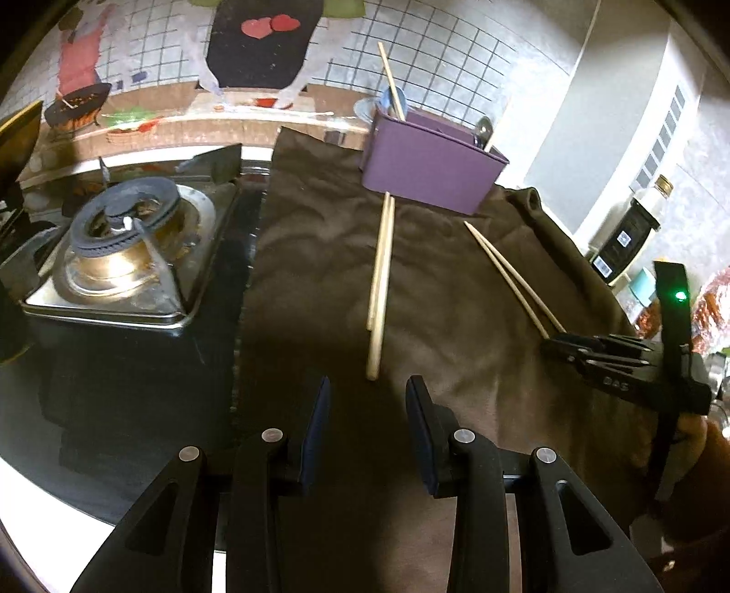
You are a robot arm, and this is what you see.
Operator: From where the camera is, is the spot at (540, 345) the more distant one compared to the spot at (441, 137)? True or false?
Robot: false
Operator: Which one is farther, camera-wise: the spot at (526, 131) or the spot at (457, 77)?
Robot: the spot at (526, 131)
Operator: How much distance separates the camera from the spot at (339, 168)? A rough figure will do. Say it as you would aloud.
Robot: three hundred fifty-three millimetres
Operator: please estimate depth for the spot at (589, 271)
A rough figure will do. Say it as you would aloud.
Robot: three hundred twenty-nine millimetres
